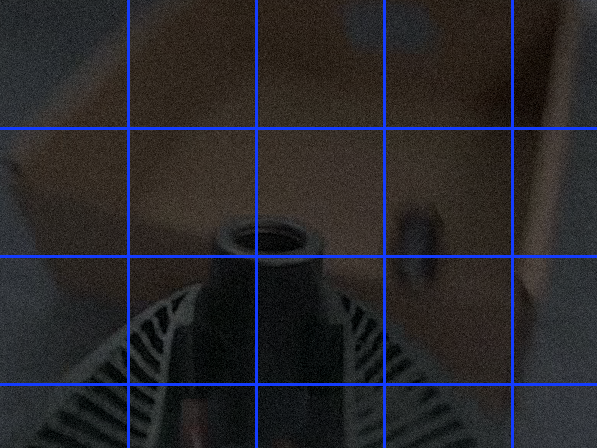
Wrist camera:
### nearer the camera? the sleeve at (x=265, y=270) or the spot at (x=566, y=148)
The sleeve at (x=265, y=270).

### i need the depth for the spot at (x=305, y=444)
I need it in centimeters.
23.2 cm.

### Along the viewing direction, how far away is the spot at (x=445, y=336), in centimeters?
21.7 cm.

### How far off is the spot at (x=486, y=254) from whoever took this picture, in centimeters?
28.7 cm.

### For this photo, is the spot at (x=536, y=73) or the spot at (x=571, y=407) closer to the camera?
The spot at (x=571, y=407).

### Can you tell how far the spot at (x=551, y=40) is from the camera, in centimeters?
33.5 cm.

